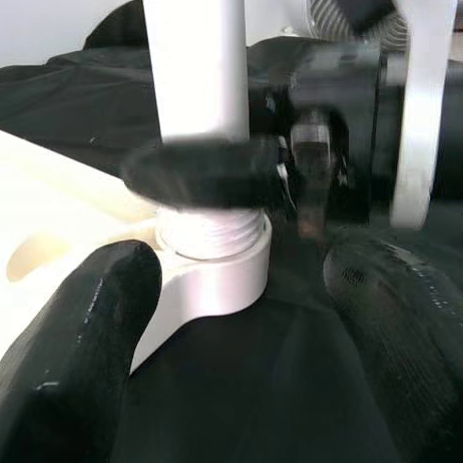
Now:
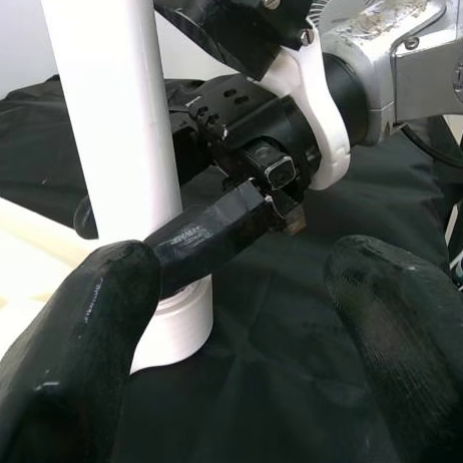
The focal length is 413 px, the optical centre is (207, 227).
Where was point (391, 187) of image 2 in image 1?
hidden
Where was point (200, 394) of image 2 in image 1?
[264, 341]
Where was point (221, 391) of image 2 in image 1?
[286, 339]
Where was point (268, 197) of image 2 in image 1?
moved
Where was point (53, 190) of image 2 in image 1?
[102, 148]
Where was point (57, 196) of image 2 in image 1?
[107, 154]
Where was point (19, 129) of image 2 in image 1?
[64, 91]
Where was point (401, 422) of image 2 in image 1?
on the gripper
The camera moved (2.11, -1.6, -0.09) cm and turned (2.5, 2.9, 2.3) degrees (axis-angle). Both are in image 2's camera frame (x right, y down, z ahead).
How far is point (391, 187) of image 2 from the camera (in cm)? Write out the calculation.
Match in image 1: hidden, so can't triangulate
Depth by eye ≈ 31.1 cm
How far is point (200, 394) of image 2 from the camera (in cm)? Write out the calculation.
Match in image 1: (264, 341)
Lens distortion: small
With the camera's turn undone = (264, 341) rotated by (-2.5, -2.9, -2.3) degrees = (248, 358)
Shift in x = 248 - 200 = 48 px
Pixels from centre = 248 - 207 = 41 px
Depth = (focal length · move right - pixels from centre · move ahead) / shift = (413 · 2.11 - 41 · (-0.09)) / 48 = (871.43 - (-3.69)) / 48 = 875.12 / 48 = 18.2 cm
